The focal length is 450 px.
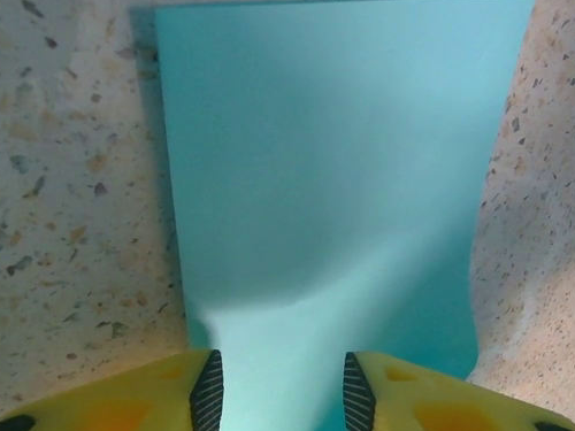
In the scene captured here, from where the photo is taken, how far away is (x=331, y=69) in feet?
0.291

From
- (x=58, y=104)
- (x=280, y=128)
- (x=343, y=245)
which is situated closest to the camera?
(x=58, y=104)

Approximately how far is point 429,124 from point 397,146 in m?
0.011

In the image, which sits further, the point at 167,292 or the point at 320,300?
the point at 320,300

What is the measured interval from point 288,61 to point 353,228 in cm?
4.5

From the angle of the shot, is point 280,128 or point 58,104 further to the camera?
point 280,128

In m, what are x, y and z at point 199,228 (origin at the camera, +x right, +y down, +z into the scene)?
(-0.017, 0.002, 0.086)

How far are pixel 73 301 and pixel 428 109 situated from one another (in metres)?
0.088

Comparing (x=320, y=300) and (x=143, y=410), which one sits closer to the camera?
(x=143, y=410)

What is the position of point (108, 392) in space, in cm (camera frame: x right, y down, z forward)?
(-2.8, 2.8, 7.0)

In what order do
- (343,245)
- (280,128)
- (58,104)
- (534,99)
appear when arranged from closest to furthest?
(58,104) < (280,128) < (343,245) < (534,99)

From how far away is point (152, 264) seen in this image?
0.277ft

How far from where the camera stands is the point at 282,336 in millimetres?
112

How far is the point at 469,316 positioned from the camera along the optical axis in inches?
6.36

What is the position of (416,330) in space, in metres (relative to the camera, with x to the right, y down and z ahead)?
(0.042, 0.037, 0.147)

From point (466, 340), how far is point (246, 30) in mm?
141

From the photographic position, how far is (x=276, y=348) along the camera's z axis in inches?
4.43

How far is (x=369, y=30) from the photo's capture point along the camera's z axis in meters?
0.090

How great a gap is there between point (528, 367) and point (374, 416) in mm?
185

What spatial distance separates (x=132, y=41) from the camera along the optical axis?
0.220 ft

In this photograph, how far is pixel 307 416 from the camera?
0.132 m

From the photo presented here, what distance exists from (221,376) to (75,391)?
0.030 meters

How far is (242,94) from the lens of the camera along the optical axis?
0.080 m
